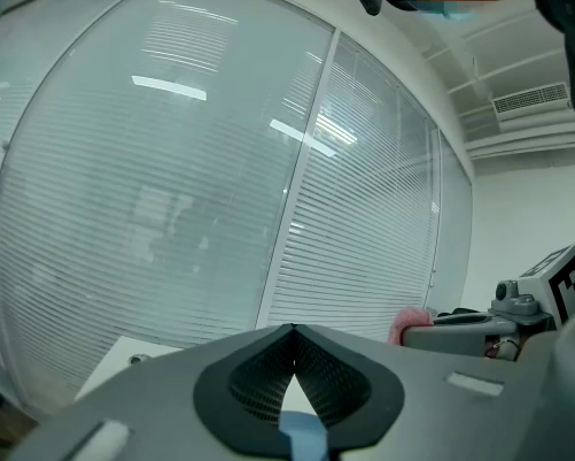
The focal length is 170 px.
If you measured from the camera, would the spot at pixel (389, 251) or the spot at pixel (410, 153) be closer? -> The spot at pixel (389, 251)
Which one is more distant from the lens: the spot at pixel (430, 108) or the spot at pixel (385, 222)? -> The spot at pixel (430, 108)
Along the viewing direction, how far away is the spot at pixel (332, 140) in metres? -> About 0.631 m
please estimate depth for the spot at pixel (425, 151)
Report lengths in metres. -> About 0.984 m
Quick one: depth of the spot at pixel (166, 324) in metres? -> About 0.392 m
